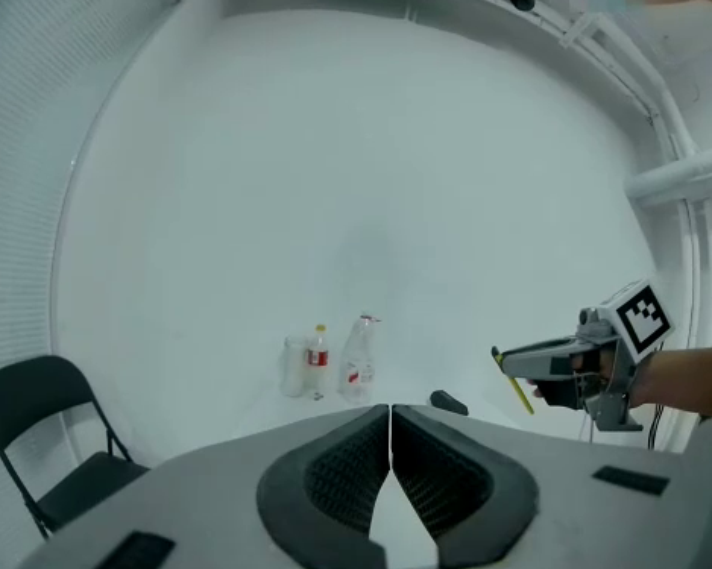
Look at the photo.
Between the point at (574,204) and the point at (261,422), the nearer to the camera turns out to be the point at (261,422).
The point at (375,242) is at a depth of 0.814 m.
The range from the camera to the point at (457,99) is 0.870 m.
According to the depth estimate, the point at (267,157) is 0.822 m from the camera.
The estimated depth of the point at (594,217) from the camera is 0.875 m.
